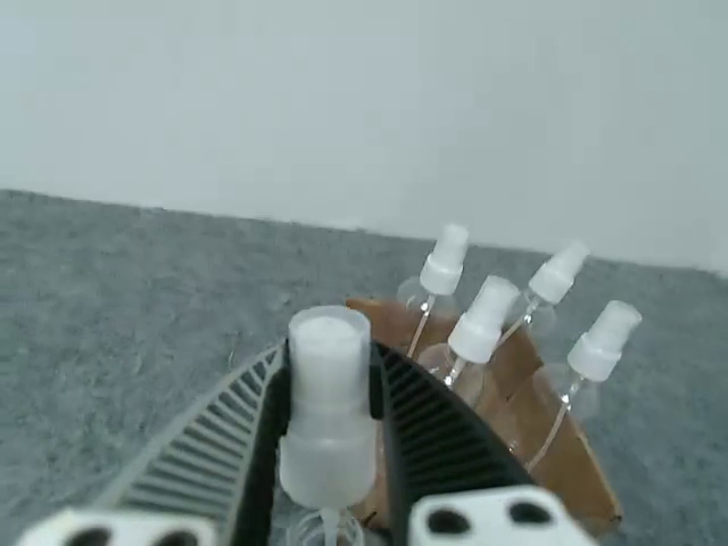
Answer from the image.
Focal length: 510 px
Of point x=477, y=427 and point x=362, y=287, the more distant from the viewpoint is point x=362, y=287.
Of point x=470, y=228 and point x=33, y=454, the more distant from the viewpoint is point x=470, y=228.
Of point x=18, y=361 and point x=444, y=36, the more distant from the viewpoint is point x=444, y=36.
